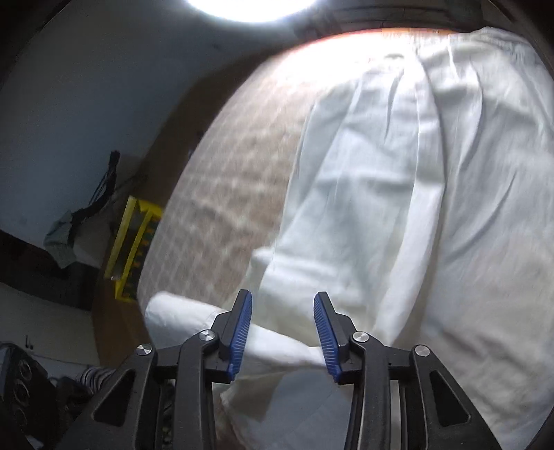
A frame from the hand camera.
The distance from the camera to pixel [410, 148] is 12.0cm.
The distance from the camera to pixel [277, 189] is 19.8cm.
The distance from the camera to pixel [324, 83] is 21.4cm.
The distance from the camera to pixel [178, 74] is 140.2cm.
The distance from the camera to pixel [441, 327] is 8.4cm.
